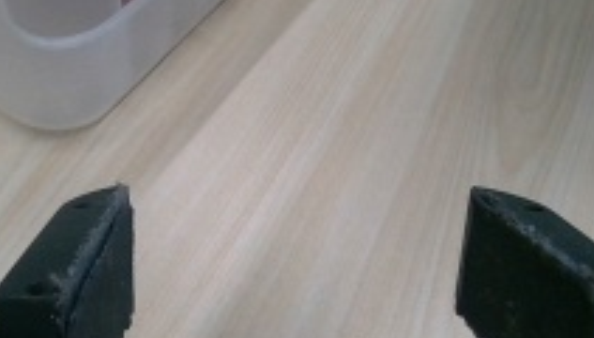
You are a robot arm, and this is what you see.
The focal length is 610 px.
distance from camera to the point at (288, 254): 0.201 m
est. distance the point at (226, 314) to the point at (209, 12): 0.133 m
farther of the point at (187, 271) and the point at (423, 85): the point at (423, 85)
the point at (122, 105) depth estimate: 0.223 m
